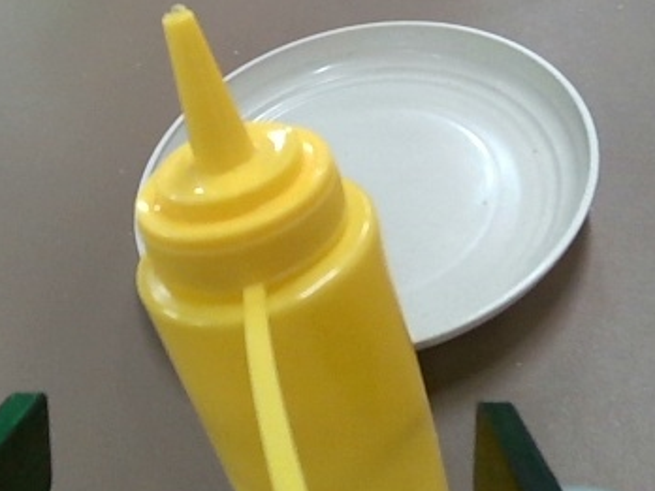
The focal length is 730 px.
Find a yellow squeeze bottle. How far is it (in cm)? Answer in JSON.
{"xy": [247, 211], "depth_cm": 13.0}
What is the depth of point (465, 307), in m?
0.262
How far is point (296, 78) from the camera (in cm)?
38.5
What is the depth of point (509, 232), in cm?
29.1
